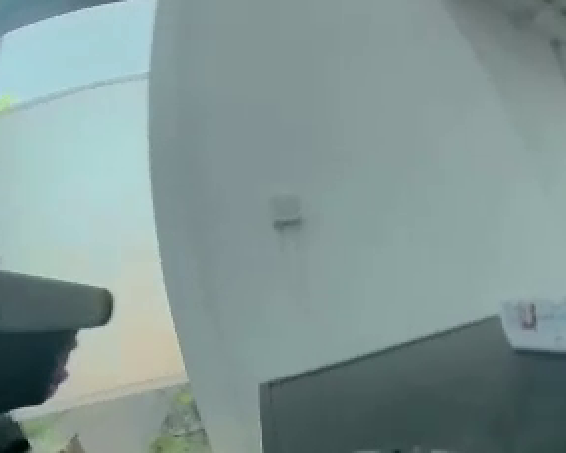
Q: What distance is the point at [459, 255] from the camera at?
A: Roughly 100.2 cm.
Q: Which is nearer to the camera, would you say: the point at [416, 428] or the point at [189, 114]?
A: The point at [416, 428].
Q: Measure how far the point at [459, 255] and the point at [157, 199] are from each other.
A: Roughly 102.6 cm.
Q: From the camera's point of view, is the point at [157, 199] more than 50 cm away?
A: Yep.
